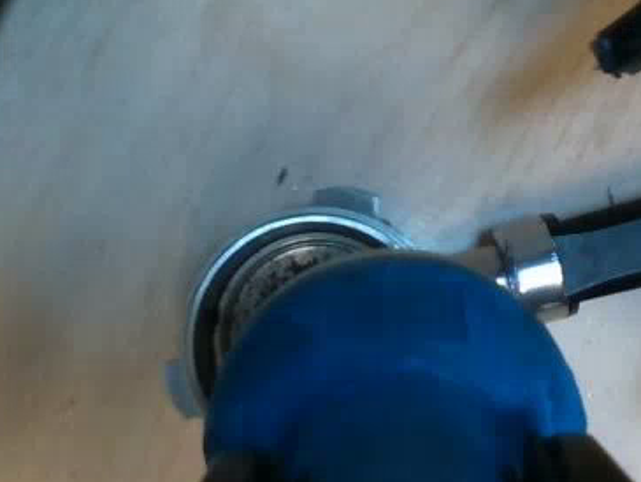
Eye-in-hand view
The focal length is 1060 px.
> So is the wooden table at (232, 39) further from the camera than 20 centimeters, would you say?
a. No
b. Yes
b.
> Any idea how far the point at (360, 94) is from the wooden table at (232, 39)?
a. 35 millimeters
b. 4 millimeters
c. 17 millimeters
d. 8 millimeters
a.
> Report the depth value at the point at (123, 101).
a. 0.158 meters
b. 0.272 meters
b.
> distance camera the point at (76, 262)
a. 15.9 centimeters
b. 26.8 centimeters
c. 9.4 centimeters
b.
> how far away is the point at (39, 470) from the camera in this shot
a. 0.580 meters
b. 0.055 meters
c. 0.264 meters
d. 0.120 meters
c.
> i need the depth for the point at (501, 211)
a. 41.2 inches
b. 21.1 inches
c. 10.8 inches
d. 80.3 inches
c.
